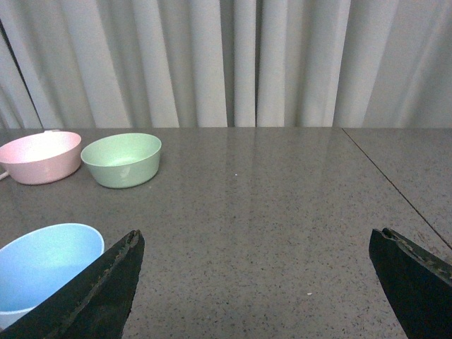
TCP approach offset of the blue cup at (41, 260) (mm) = 80
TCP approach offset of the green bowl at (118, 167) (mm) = 257
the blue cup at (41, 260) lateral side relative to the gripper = left
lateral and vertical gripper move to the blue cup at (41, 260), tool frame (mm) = left 155, down 102
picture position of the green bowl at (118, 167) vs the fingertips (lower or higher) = higher
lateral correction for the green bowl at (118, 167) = left
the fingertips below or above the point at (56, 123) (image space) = below
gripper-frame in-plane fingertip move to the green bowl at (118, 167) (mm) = left 155, down 115
